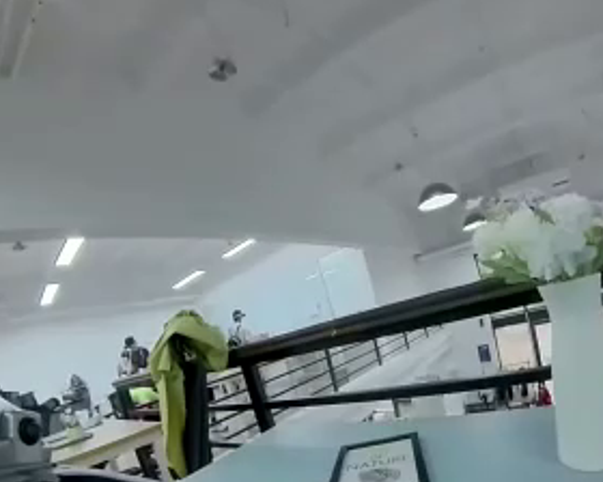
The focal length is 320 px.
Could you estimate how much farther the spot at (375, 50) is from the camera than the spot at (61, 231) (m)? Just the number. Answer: 0.98
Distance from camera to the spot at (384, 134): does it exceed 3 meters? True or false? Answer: True
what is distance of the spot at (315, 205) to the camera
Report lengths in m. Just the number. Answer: 4.40
